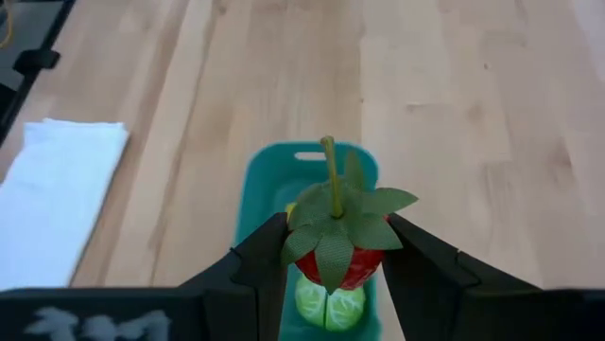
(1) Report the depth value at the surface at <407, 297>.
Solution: about 3.2 inches
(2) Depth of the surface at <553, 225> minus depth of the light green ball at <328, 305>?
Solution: about 1.7 inches
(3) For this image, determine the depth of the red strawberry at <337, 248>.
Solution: about 3.2 inches
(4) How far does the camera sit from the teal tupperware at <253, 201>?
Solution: about 10.0 inches
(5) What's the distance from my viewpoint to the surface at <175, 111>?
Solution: about 13.8 inches
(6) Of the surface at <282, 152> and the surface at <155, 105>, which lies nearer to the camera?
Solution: the surface at <282, 152>
